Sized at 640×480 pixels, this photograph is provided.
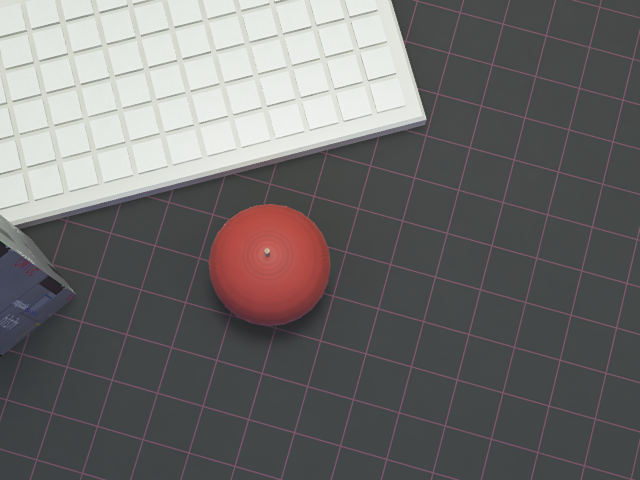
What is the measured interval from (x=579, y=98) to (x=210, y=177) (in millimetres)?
211

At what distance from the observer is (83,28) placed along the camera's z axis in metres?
0.617

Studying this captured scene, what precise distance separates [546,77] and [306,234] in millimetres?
175

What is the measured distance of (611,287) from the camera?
608 millimetres

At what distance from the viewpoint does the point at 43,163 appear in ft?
1.982

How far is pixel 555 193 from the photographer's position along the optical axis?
61.8cm

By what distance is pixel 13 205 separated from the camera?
598 mm

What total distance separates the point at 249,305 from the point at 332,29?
6.52 inches

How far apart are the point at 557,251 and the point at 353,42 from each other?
160 millimetres

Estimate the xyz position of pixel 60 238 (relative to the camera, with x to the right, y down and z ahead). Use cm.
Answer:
(-14.1, -0.1, 61.1)

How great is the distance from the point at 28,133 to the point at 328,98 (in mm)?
164

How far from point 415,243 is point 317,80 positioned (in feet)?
0.340

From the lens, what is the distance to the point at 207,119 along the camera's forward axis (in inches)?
23.91

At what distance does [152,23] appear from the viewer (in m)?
0.618

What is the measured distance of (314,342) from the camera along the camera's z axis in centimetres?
60.1

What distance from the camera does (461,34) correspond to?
0.636m

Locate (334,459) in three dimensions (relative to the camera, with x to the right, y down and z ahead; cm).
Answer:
(0.8, 11.5, 58.9)

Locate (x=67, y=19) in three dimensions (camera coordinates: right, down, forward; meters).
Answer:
(-0.139, -0.121, 0.618)
